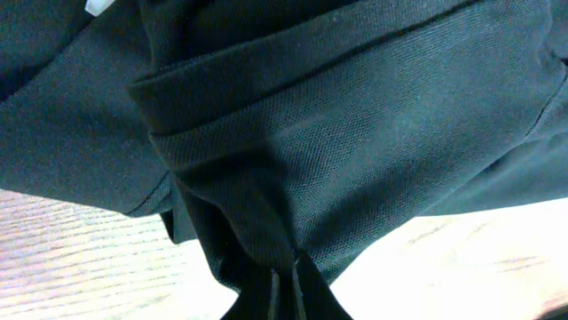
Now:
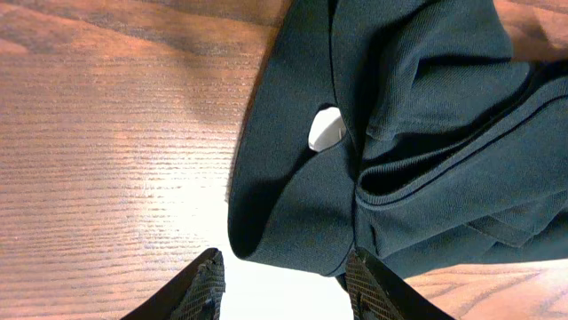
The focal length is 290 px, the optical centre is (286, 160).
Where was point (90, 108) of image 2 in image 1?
out of view
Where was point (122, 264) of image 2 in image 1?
[63, 246]
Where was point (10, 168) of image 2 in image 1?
out of view
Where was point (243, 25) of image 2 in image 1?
out of view
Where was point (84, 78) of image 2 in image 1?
out of view
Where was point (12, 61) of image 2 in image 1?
out of view
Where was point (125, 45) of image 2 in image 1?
out of view
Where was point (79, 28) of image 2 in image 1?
out of view
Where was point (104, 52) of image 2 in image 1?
out of view
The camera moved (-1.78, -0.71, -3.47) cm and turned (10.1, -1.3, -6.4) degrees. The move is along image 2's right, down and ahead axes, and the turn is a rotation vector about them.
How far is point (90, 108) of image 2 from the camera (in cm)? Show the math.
Same point in image 1: out of view, so can't triangulate
Estimated depth ≈ 15.3 cm
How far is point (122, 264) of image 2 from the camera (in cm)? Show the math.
Same point in image 1: (63, 246)
Lens distortion: small
Corrected for the turn = (63, 246) rotated by (-10.1, 1.3, 6.4) degrees = (48, 276)
Parallax in x = 48 - 122 = -74 px
Pixels from centre = 48 - 286 = -238 px
Depth = (focal length * move right - pixels from centre * move ahead) / parallax = (290 * (-1.78) - (-238) * (-3.47)) / (-74) = (-516.2 - 825.86) / (-74) = -1342.06 / (-74) = 18.1 cm
